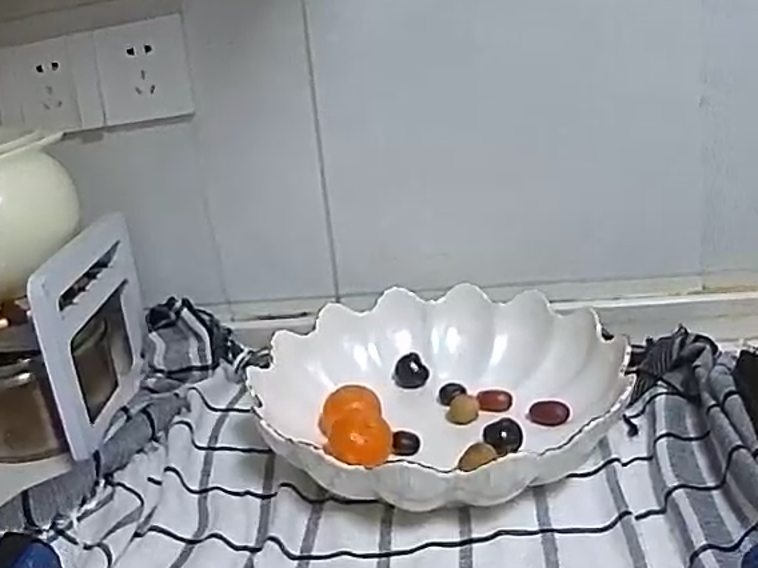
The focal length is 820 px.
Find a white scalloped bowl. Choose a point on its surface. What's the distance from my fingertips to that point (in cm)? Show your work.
Where the fingertips would meet: pixel (398, 517), depth ≈ 13.1 cm
White scalloped bowl: pixel (517, 346), depth ≈ 69.7 cm
Forward = object depth − fingertip depth = 69.7 − 13.1 = 56.6 cm
Right of the fingertips ≈ 10.0 cm
Down from the fingertips ≈ 0.2 cm
Distance = √(forward² + right² + down²) = √(56.6² + 10.0² + 0.2²) = 57.5 cm
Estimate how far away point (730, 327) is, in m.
0.73
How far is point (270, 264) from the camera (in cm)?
75.3
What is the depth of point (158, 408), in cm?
66.1
